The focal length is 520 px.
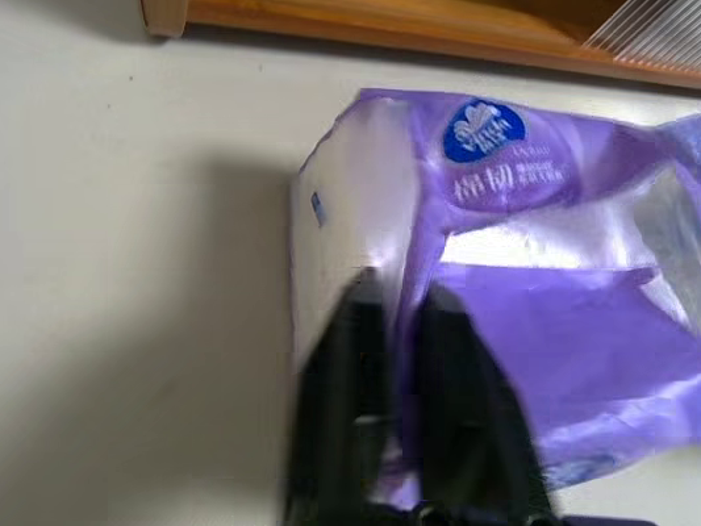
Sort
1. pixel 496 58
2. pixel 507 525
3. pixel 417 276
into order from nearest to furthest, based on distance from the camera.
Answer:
1. pixel 507 525
2. pixel 417 276
3. pixel 496 58

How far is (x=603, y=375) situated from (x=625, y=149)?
0.235 feet

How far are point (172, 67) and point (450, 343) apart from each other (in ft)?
0.507

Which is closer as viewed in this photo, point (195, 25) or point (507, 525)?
point (507, 525)

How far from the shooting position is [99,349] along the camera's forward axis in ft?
0.458

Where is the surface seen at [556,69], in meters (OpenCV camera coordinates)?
(0.111, -0.104, 0.272)

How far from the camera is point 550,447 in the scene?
10.5cm

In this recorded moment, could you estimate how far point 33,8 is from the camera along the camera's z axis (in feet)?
0.587

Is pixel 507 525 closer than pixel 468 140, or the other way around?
pixel 507 525

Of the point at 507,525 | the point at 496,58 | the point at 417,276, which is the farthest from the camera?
the point at 496,58

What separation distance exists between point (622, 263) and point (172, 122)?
0.148 metres

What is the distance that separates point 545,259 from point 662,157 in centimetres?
5.6

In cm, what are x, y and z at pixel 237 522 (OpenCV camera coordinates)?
(-2.8, 6.5, 13.1)

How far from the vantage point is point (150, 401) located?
0.454 feet

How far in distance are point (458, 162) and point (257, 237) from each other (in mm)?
74

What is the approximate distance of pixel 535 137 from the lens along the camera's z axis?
0.436 ft

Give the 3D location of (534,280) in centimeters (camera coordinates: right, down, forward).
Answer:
(4.6, 0.4, 12.9)

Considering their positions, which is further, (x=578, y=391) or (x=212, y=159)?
(x=212, y=159)

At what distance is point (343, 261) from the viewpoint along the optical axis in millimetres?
116

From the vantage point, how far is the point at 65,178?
6.11 inches

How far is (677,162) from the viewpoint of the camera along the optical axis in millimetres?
153

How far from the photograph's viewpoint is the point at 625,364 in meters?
0.117

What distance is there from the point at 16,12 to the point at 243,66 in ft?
0.256
